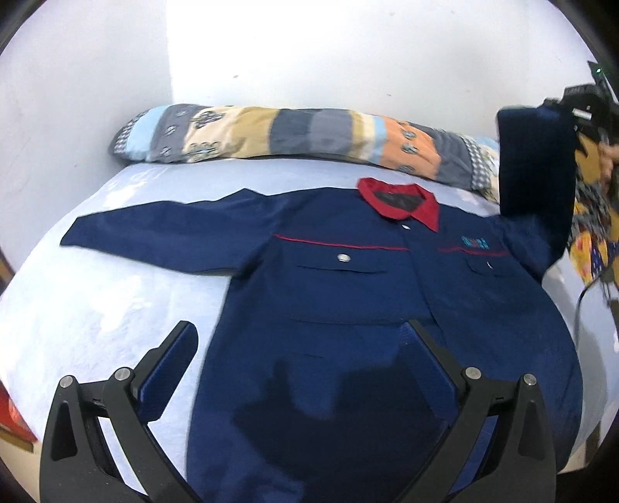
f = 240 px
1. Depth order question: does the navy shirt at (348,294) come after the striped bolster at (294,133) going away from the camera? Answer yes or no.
no
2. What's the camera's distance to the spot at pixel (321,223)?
about 388 mm
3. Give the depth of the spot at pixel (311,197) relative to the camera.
about 452 mm
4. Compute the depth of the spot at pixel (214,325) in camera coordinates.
about 253 mm
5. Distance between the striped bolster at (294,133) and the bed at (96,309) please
about 588 mm
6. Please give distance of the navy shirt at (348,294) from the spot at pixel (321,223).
about 146 mm
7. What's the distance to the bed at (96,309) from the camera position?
about 249 mm
